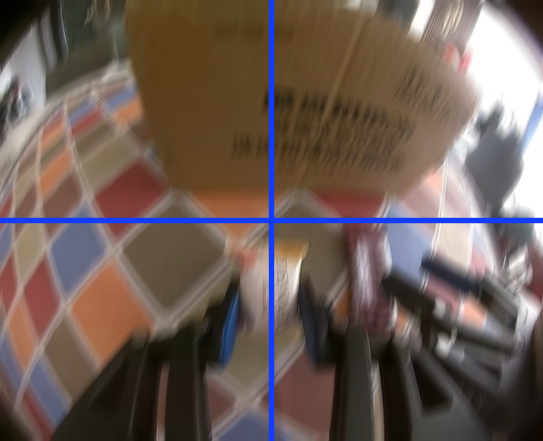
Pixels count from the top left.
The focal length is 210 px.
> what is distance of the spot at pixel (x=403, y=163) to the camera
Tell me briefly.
Looks like 0.135 m.
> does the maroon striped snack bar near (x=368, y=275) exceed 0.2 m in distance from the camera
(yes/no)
No.
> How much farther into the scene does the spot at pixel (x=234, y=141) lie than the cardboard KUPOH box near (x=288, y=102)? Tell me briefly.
By about 0.023 m.
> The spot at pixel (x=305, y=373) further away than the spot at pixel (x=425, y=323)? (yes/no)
Yes.
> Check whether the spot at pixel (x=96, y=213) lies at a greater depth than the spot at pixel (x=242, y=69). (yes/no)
Yes.
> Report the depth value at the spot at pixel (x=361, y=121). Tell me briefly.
0.101 m or so.
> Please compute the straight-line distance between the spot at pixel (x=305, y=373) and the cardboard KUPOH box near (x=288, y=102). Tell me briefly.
approx 0.165 m
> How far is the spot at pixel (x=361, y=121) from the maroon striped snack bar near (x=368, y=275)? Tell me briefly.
Just about 0.111 m.
